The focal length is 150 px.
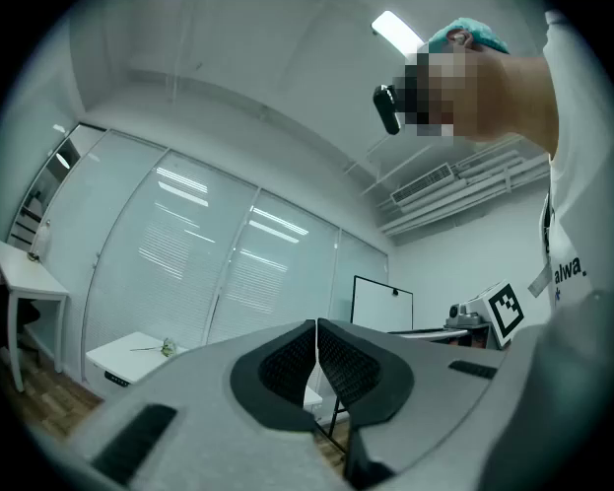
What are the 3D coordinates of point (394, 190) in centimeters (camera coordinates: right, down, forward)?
(149.9, -93.9, 224.5)

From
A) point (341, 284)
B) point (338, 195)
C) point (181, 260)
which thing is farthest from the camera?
point (338, 195)

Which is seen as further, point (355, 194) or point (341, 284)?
point (355, 194)

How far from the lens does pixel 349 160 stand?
218.0cm

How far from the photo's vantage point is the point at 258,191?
148.5cm

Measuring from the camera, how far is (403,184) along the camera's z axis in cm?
218.7

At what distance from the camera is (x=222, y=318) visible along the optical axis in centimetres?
103.2

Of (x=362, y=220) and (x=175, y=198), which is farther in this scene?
(x=362, y=220)

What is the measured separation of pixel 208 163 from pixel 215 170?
103 mm

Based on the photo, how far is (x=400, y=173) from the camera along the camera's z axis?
6.630 ft

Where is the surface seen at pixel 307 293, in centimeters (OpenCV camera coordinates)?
(1.0, 48.4, 146.1)

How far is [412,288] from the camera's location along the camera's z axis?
1.920 meters

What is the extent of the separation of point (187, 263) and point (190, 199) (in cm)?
58.9

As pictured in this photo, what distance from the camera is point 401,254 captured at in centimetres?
229.9

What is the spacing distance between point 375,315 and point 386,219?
1.923 m

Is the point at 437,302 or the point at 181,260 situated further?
the point at 437,302

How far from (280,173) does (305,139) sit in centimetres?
86.7

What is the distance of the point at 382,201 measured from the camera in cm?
257.1

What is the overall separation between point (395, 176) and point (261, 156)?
2.076m

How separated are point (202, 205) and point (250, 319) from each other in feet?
3.629

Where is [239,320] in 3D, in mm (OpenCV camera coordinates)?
(-555, 625, 1094)

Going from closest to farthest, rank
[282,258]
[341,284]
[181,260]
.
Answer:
[181,260] < [282,258] < [341,284]

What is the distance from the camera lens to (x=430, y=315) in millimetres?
1543
